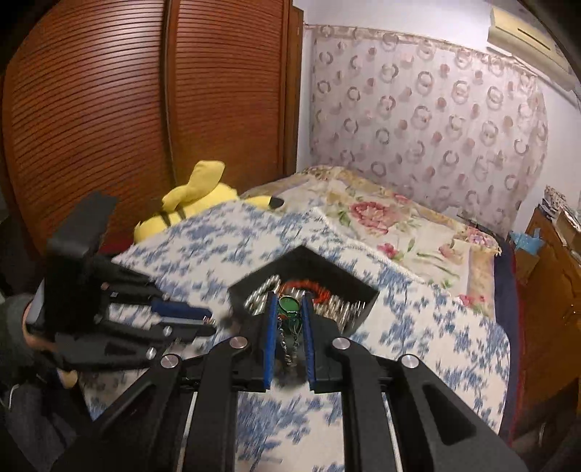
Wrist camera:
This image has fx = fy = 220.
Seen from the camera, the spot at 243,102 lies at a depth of 37.1 inches.
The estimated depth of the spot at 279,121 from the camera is 47.2 inches.
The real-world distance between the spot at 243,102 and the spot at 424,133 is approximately 58.7 inches.
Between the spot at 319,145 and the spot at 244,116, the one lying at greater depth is the spot at 319,145.
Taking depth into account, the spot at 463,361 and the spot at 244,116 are 48.1 inches apart.
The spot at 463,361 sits 8.2 inches from the camera.
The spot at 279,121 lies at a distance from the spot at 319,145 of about 42.2 inches.
